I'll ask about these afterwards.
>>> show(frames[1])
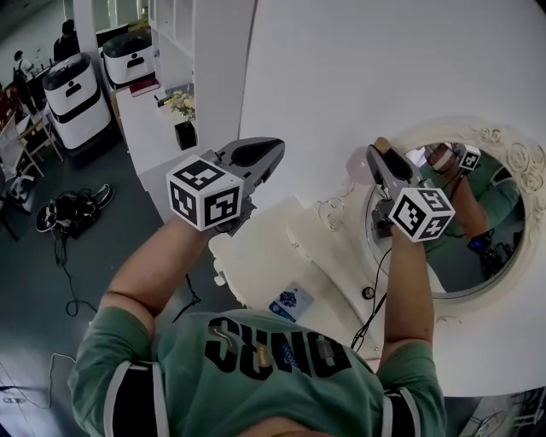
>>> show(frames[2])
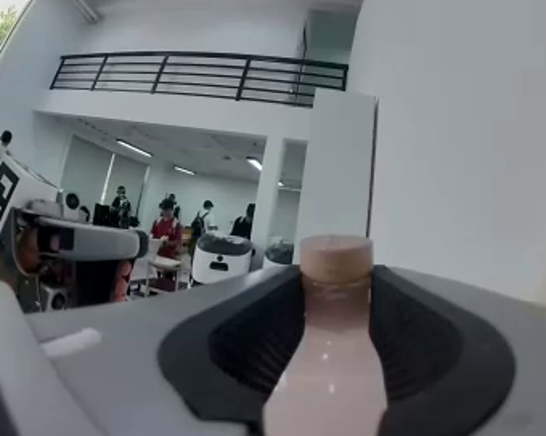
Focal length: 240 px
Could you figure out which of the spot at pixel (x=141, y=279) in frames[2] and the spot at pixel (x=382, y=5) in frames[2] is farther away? spot at pixel (x=141, y=279) in frames[2]
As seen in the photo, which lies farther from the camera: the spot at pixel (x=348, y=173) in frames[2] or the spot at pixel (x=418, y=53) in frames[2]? spot at pixel (x=348, y=173) in frames[2]
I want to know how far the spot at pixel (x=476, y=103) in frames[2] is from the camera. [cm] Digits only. 19.5
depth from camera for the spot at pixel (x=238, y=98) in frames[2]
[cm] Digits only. 326.9
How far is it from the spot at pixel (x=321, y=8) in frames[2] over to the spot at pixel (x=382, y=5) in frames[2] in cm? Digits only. 352.3
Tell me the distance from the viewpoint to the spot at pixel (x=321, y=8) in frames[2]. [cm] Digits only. 310.6
